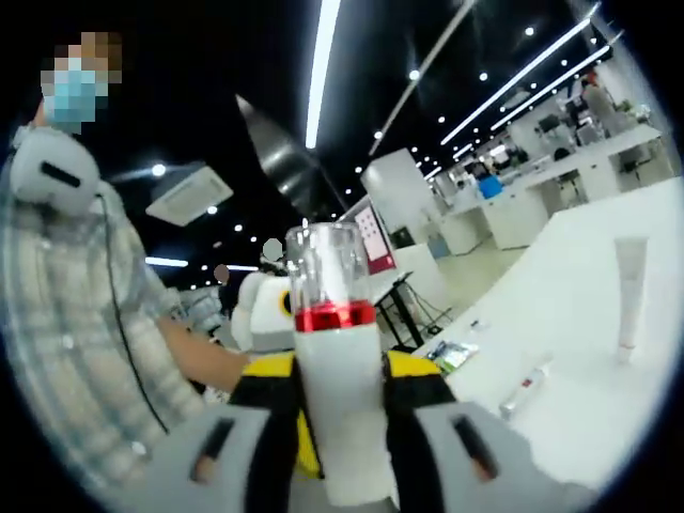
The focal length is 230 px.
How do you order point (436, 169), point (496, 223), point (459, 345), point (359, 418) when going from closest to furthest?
point (359, 418) → point (459, 345) → point (496, 223) → point (436, 169)

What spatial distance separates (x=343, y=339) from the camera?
84mm

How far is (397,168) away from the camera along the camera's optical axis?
4.580m

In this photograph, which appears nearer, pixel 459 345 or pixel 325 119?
pixel 459 345

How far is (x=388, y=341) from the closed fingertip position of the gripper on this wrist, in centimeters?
199.8

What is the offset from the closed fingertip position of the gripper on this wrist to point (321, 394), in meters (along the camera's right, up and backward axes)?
(-0.021, -0.007, 0.043)

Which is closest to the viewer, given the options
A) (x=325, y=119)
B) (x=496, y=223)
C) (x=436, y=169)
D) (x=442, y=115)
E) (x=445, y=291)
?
(x=445, y=291)

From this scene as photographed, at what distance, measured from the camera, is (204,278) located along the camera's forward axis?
4849 mm

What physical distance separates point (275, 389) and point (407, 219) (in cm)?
469.5

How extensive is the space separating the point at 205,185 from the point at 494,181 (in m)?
3.626

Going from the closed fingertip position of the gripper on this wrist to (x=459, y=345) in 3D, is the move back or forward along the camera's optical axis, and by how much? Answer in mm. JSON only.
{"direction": "forward", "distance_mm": 305}

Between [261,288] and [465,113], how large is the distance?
5.791 meters

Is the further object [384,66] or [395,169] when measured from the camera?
[395,169]

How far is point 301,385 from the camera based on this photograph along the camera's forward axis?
0.090m

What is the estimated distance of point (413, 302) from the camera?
2024mm

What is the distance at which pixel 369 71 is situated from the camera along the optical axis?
82.16 inches

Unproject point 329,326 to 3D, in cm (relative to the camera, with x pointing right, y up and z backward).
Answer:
(-0.5, -2.8, -8.5)

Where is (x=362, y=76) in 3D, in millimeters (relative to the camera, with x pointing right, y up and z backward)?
(259, 2268, -2167)

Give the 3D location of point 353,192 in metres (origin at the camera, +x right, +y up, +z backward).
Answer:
(0.281, 1.621, -5.691)

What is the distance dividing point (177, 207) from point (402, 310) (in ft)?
9.065

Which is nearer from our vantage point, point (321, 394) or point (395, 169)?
point (321, 394)

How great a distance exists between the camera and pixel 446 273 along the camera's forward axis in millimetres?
3121

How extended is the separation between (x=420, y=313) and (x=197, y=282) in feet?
17.204

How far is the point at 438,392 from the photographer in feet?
0.223

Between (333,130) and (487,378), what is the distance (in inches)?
142.30

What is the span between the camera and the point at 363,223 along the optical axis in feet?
2.222

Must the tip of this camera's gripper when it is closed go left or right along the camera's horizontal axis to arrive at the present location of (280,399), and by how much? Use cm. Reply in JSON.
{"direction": "left", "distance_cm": 3.4}
